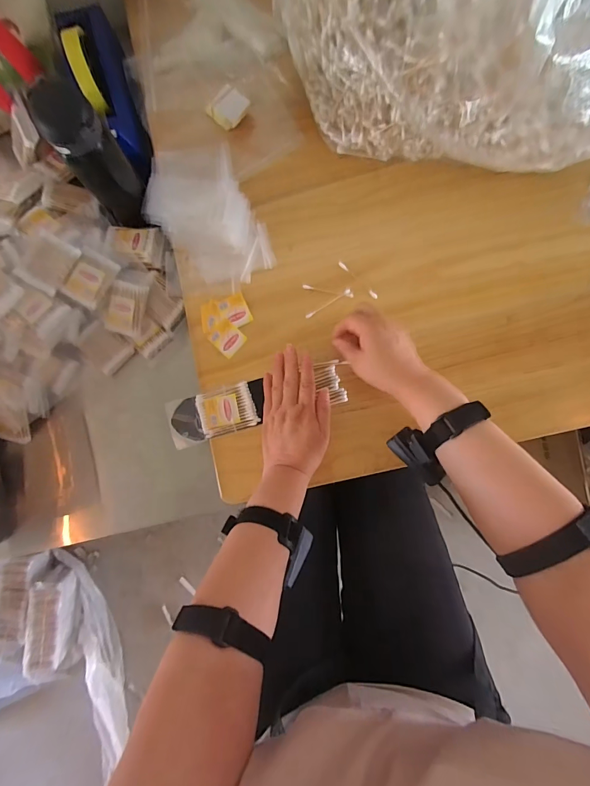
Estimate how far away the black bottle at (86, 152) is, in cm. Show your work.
Opposite edges: (32, 85), (147, 224)
Real size ≈ 21.8 cm
Size in the image = √((147 - 32)² + (224 - 85)²) = 180 px
Focal length ≈ 360 px
Depth = focal length × real size / size in the image = 360 × 21.8 / 180 = 43.6 cm
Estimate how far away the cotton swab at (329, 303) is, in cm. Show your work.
Opposite edges: (305, 316), (353, 293)
Real size ≈ 7.4 cm
Size in the image = √((353 - 305)² + (316 - 293)²) = 53 px
Depth = focal length × real size / size in the image = 360 × 7.4 / 53 = 50.3 cm
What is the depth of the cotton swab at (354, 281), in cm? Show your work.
Opposite edges: (339, 260), (373, 300)
Real size ≈ 7.3 cm
Size in the image = √((373 - 339)² + (300 - 260)²) = 52 px
Depth = focal length × real size / size in the image = 360 × 7.3 / 52 = 50.5 cm
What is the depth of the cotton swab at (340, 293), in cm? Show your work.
Opposite edges: (302, 285), (353, 293)
Real size ≈ 7.3 cm
Size in the image = √((353 - 302)² + (293 - 285)²) = 52 px
Depth = focal length × real size / size in the image = 360 × 7.3 / 52 = 50.5 cm
